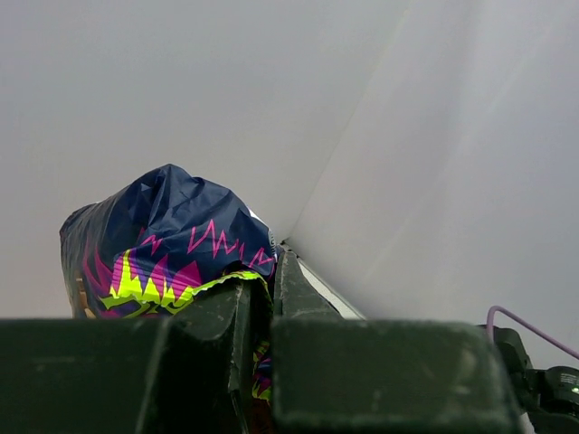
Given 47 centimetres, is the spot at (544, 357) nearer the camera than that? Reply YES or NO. NO.
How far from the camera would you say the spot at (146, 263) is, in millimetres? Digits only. 94
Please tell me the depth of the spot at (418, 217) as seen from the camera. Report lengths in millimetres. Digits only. 787
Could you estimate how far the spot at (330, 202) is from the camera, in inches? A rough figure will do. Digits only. 36
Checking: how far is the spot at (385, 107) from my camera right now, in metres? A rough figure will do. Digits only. 0.77
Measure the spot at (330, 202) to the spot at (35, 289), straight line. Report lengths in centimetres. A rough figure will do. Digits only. 65
